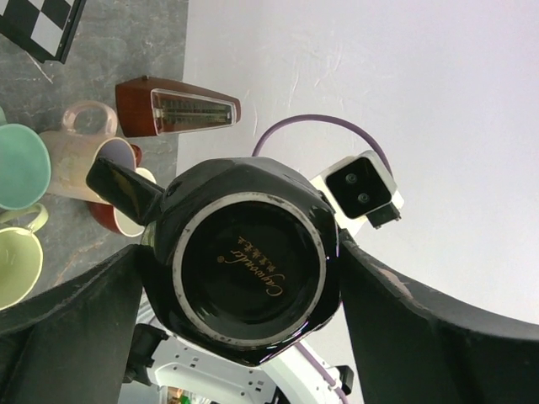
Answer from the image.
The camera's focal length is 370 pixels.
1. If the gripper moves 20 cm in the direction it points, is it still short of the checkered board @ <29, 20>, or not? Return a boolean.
True
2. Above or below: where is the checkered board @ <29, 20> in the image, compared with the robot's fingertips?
Above.
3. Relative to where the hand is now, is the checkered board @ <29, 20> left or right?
Left.
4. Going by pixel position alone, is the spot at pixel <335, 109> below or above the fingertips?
Above.
